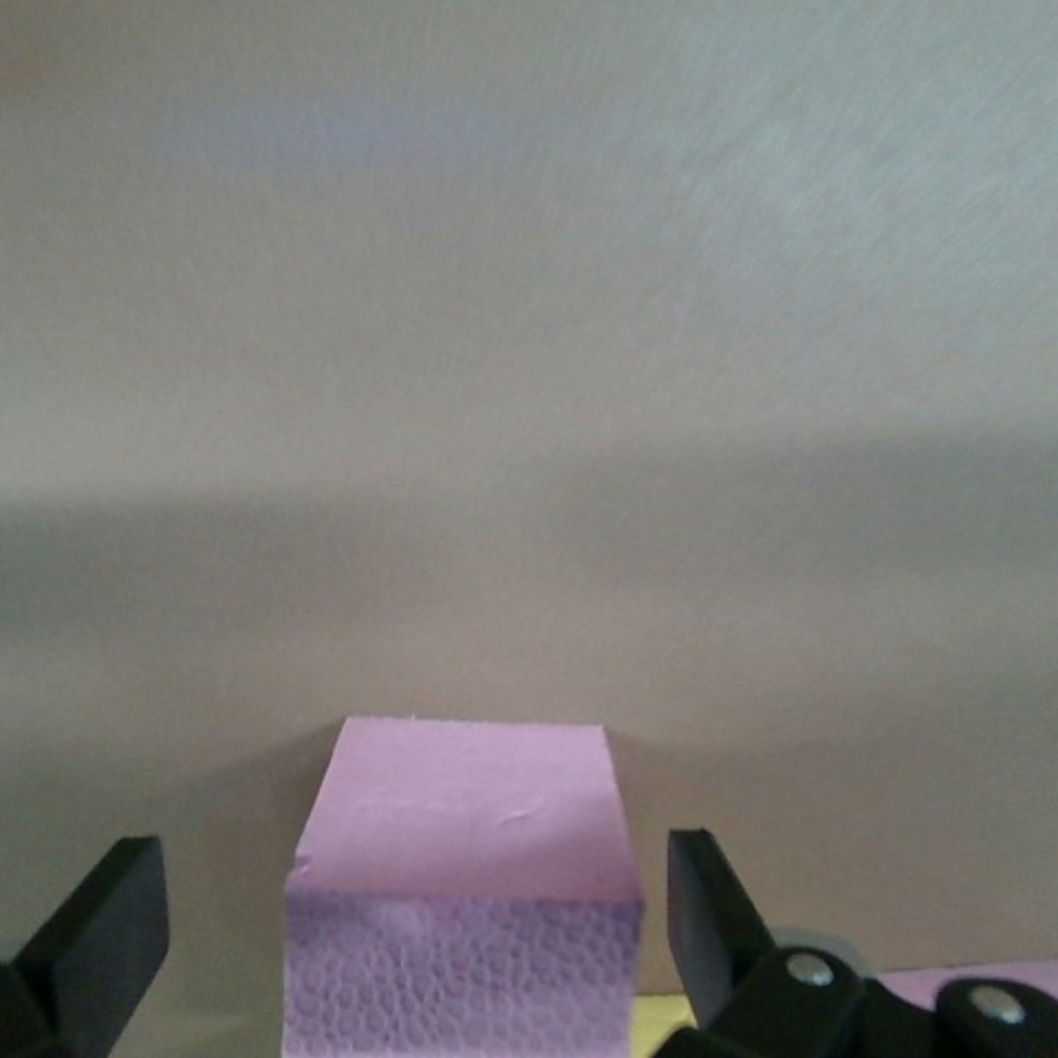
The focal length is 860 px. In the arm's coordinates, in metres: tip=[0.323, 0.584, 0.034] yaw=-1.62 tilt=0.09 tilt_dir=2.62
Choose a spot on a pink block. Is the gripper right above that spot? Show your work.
Pink block: pixel (461, 862)
Spot straight below the gripper: (420, 842)
Offset right in the picture ≈ 0.009 m
Offset up in the picture ≈ 0.006 m (measured in the arm's xy plane; from this camera angle, the point appears below the landing spot)
Picture right, in the arm's axes = (cos(yaw), sin(yaw)) = (cos(-1.62), sin(-1.62)) = (-0.049, -0.999)
Picture up, in the arm's axes = (-sin(yaw), cos(yaw)) = (0.999, -0.049)
Move = offset right × picture right + offset up × picture up = 0.009 × (-0.049, -0.999) + 0.006 × (0.999, -0.049) = (0.006, -0.009) m
Target = tip + move = (0.323, 0.584) + (0.006, -0.009) = (0.329, 0.575) m
Length of the move = √(0.006² + (-0.009)²) = 0.011 m
Lined up (within 0.02 m)? 0.011 < 0.02, so yes
